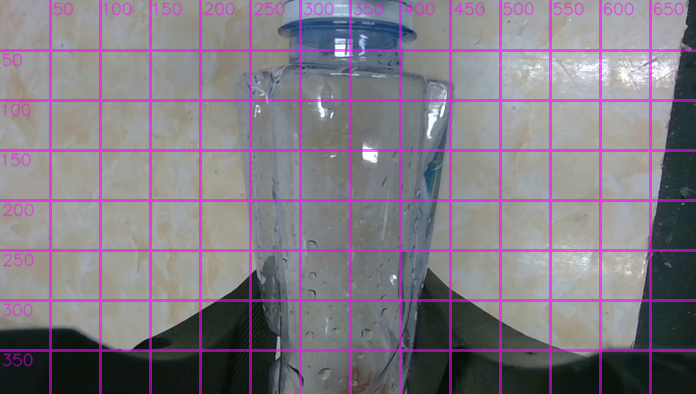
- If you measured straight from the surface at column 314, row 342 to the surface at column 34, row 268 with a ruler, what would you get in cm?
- approximately 34.6cm
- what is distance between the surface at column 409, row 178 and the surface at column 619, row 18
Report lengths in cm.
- approximately 19.2cm
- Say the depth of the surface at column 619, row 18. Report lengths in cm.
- approximately 21.0cm
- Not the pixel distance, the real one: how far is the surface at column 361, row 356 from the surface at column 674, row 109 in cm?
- approximately 20.8cm
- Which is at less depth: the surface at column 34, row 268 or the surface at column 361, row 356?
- the surface at column 361, row 356
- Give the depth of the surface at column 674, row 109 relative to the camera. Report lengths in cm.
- approximately 20.5cm
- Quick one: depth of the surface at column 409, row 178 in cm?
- approximately 8.7cm
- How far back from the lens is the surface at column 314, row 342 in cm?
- approximately 8.8cm
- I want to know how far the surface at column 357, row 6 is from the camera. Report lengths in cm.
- approximately 8.8cm
